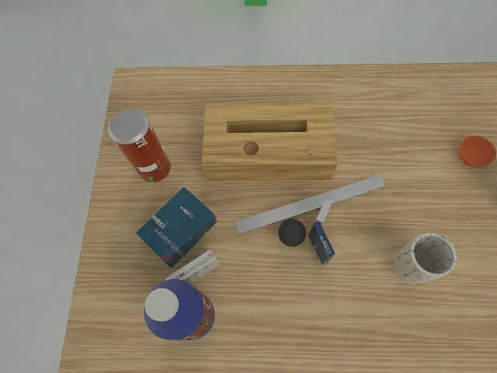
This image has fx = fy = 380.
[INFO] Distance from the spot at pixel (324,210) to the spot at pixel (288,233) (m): 0.059
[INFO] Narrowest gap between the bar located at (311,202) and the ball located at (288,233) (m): 0.011
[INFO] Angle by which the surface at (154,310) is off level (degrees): 0
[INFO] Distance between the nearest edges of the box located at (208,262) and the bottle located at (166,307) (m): 0.007
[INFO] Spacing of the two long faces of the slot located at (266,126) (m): 0.021
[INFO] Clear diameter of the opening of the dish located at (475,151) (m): 0.051
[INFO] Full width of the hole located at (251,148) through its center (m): 0.023
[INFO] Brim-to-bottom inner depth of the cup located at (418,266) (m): 0.076
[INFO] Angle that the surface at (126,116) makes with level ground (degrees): 0
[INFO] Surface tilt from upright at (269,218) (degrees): 89
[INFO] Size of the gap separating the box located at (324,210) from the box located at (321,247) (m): 0.005
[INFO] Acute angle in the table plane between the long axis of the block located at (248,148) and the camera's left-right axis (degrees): 1
